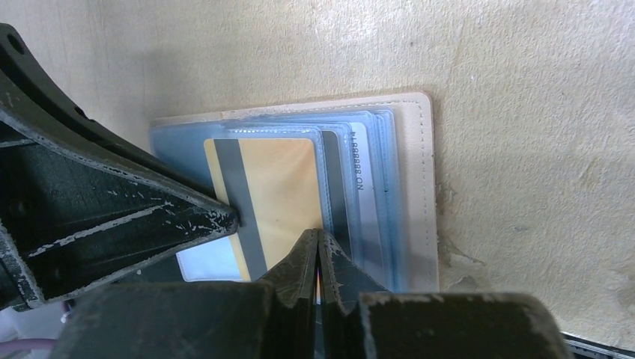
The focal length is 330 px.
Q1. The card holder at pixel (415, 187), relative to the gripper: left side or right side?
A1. For the card holder at pixel (415, 187), it's right.

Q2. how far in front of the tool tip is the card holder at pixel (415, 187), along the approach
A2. Close to 7 millimetres.

